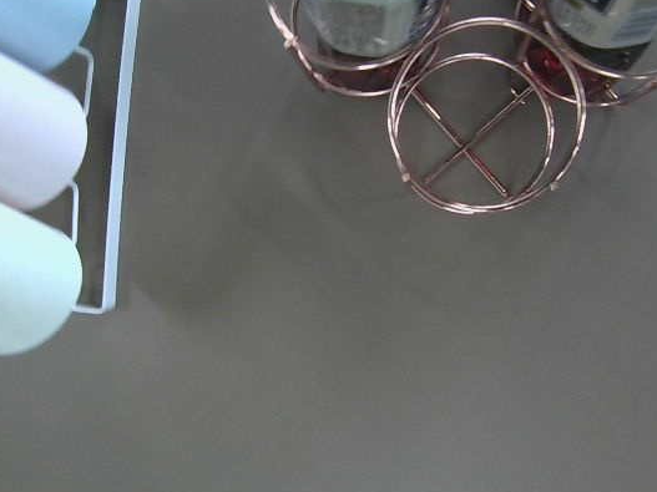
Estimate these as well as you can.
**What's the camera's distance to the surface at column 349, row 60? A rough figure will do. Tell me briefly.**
Maybe 31cm.

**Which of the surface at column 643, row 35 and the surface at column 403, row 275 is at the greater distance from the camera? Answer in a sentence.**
It's the surface at column 403, row 275.

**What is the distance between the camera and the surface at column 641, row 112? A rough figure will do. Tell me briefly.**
About 34cm from the camera.

